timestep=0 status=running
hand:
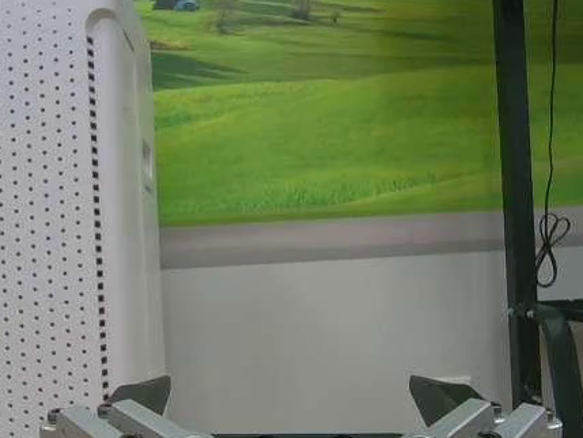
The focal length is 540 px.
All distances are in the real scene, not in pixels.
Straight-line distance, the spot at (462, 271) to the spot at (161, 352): 65.0 cm.
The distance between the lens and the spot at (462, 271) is 113.6 cm.
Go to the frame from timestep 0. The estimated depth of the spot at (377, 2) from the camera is 116.9 cm.
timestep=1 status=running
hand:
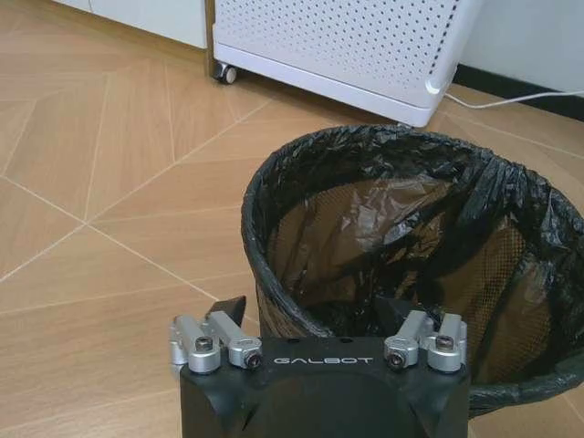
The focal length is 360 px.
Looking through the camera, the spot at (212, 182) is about 64.5 cm away.
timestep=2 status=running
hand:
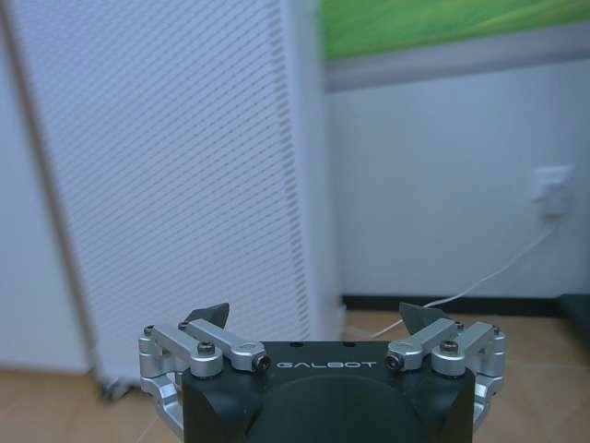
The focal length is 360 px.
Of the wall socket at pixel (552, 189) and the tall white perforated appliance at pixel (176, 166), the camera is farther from the wall socket.
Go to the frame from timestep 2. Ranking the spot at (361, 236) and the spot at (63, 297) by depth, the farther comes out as the spot at (361, 236).
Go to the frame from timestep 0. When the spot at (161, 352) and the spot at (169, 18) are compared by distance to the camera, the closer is the spot at (161, 352).
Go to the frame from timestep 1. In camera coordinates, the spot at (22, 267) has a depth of 48.3 cm.
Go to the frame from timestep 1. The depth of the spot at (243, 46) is 86.2 cm.
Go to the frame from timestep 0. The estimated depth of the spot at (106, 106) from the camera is 62.3 cm.
